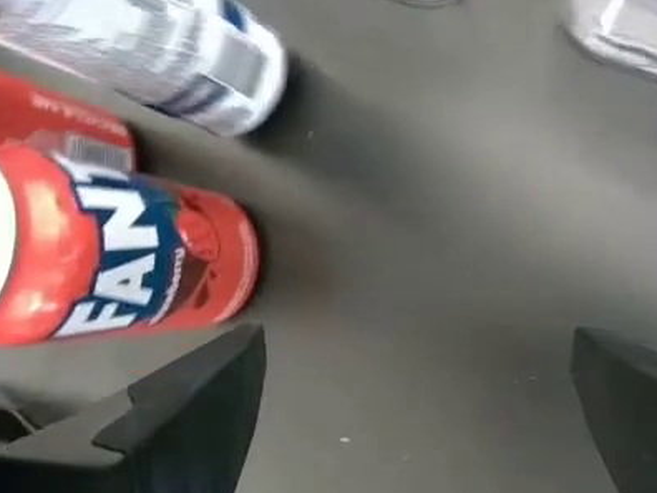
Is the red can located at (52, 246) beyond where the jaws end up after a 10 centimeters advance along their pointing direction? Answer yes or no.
no
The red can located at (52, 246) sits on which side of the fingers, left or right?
left
